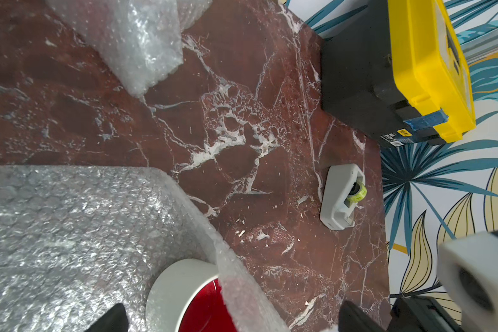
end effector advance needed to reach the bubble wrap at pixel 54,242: 8.0cm.
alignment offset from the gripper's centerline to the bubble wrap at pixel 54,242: Left by 15.1cm / down by 3.1cm.
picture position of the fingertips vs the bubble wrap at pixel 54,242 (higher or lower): Lower.
